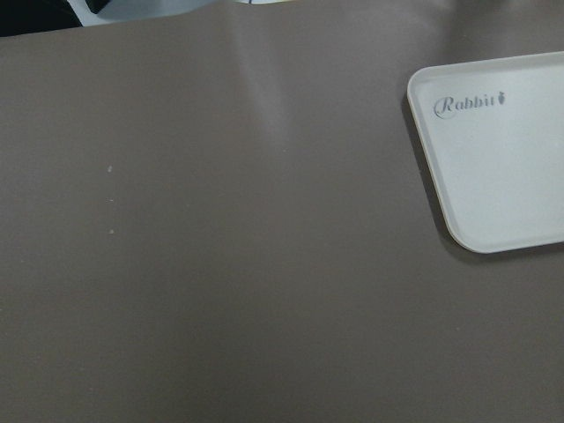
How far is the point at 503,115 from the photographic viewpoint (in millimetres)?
476

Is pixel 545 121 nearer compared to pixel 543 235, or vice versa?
pixel 543 235

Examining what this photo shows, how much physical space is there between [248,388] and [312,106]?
315 millimetres

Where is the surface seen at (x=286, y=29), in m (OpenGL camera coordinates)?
(0.006, 0.237, -0.525)

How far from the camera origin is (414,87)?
0.490m

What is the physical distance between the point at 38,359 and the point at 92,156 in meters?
0.219

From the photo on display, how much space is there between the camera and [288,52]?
513 mm

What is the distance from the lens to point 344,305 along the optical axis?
40.3cm

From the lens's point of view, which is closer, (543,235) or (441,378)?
(441,378)

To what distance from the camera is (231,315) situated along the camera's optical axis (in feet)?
1.317

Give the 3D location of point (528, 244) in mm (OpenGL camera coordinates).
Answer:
(253, -31, -421)

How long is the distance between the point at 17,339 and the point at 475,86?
1.861ft

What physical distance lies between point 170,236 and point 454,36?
0.426m

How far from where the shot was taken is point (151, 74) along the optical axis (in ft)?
1.652

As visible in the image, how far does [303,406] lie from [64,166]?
36.1 cm

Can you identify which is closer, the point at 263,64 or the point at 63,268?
the point at 63,268

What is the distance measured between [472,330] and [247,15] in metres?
0.458

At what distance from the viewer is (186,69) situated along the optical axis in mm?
506

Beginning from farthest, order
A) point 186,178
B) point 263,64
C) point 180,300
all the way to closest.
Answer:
1. point 263,64
2. point 186,178
3. point 180,300

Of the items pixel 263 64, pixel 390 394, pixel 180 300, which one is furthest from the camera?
pixel 263 64

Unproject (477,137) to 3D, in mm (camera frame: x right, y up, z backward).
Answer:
(222, 88, -466)

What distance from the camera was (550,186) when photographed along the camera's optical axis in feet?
1.456

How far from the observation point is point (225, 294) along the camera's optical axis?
16.08 inches
